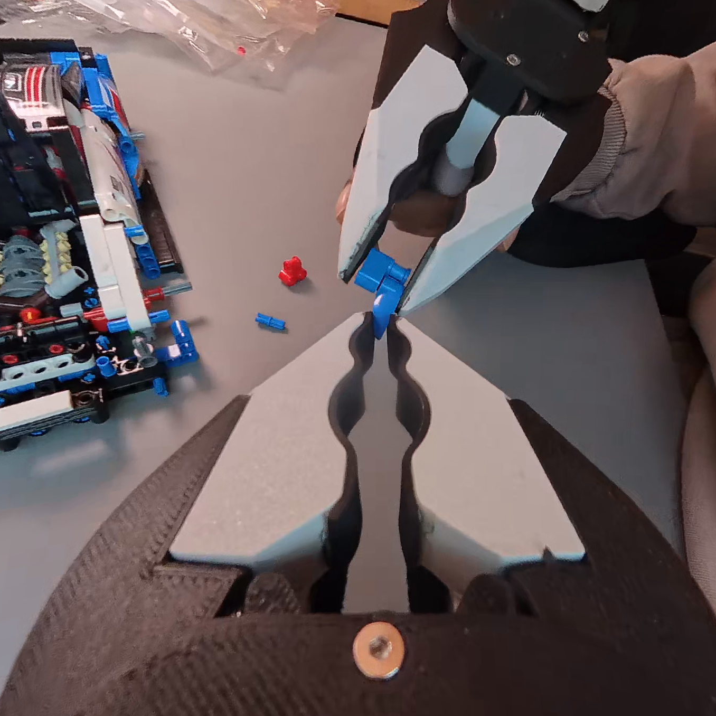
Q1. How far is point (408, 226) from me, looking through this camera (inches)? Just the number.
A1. 9.2

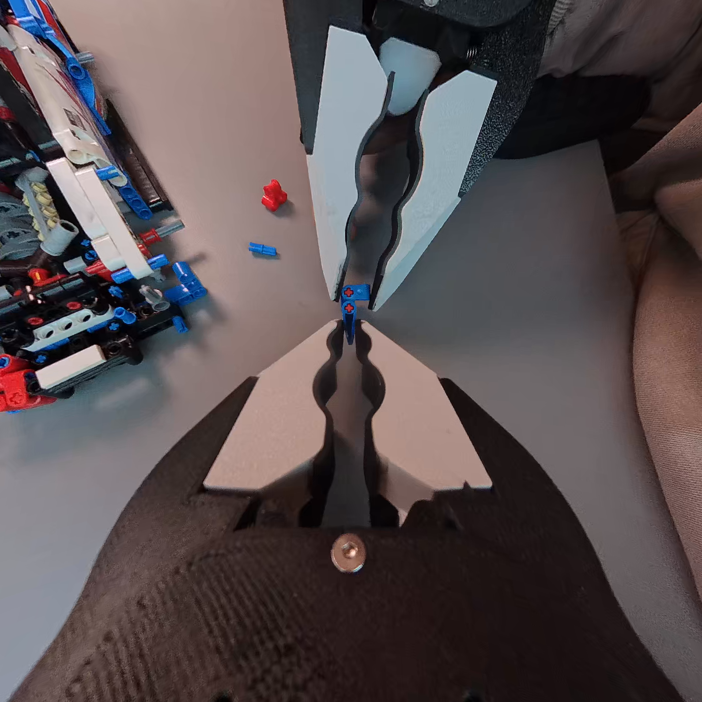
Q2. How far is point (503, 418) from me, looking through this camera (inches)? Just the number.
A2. 6.3

